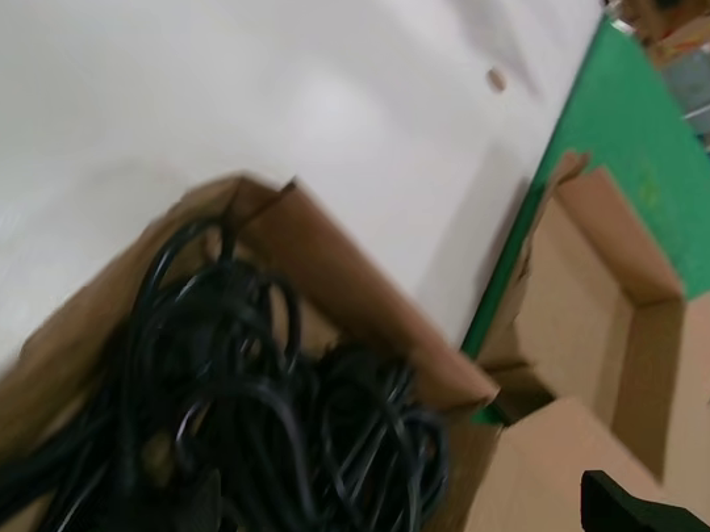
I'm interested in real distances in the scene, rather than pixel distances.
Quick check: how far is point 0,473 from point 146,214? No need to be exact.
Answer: about 13 cm
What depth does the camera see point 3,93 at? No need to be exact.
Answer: about 24 cm
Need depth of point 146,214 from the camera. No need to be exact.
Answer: about 27 cm
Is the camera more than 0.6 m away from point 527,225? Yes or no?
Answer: no
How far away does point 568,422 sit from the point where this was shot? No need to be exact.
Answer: about 33 cm
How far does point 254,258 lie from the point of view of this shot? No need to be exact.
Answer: about 29 cm
